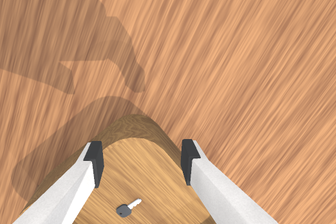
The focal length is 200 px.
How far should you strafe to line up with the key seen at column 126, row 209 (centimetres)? 2.3 centimetres to the left
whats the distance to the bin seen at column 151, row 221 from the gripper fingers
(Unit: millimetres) 211 millimetres
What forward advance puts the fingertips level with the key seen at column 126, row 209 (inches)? 3.5 inches
